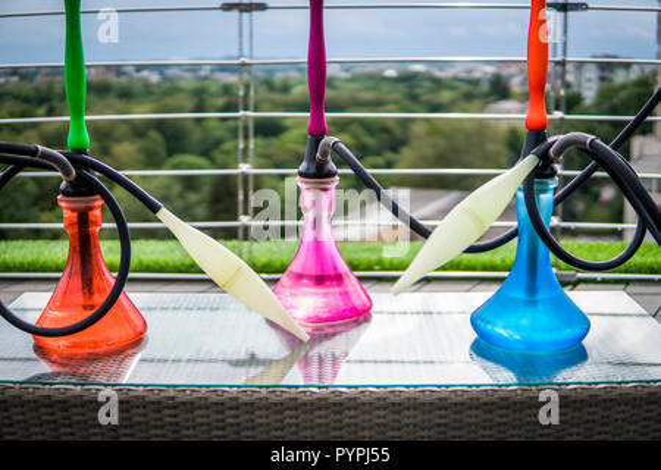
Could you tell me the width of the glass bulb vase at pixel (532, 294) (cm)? 17.0 cm.
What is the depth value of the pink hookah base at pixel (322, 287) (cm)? 187.7 cm.
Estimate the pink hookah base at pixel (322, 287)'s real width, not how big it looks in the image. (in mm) 144 mm.
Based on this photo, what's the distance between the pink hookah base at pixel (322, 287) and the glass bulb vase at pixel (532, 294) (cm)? 34.2 cm.
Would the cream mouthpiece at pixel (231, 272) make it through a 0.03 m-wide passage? No.
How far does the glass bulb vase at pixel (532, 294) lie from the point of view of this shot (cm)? 176.7 cm.
